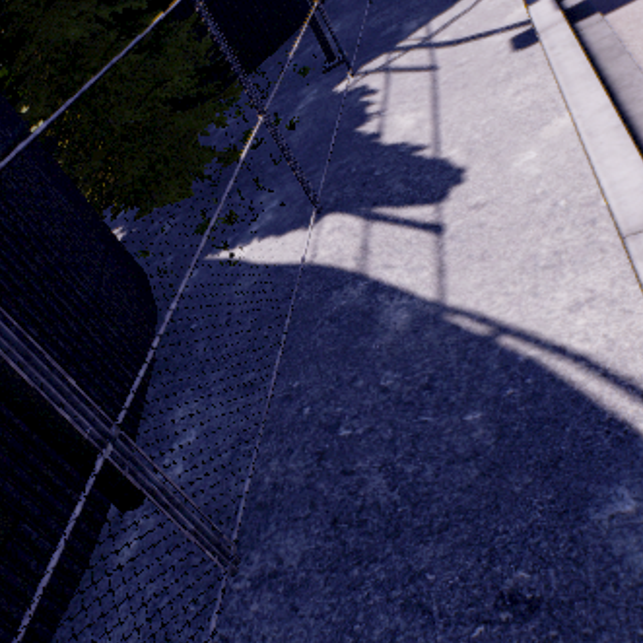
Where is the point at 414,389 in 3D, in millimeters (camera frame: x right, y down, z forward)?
(758, 592, 5476)

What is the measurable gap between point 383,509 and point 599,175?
343cm

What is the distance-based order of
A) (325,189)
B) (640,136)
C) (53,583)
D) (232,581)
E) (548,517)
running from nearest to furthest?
(548,517) → (232,581) → (53,583) → (640,136) → (325,189)

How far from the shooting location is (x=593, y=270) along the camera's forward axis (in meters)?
5.64

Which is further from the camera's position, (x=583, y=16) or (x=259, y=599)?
(x=583, y=16)

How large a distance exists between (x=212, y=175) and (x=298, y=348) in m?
7.29

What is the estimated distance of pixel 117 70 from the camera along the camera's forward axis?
32.7ft

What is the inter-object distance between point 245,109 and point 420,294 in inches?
412

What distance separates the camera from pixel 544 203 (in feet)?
22.1

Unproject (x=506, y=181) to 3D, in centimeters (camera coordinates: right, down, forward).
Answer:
(200, -155, 742)

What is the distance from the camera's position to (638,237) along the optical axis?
4931 millimetres

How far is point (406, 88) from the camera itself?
1106 centimetres

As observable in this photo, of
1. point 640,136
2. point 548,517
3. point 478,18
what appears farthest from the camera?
point 478,18

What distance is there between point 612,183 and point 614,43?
11.1ft

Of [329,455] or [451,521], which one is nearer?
[451,521]

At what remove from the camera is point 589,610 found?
11.7ft

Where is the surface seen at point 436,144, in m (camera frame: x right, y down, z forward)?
(1.51, -2.43, 9.05)

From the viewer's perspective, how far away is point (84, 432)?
355cm

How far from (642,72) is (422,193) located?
2.48 metres

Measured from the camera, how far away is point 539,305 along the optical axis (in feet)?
18.4

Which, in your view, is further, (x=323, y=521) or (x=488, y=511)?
(x=323, y=521)

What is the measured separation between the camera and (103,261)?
7902 mm

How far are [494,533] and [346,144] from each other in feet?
23.6
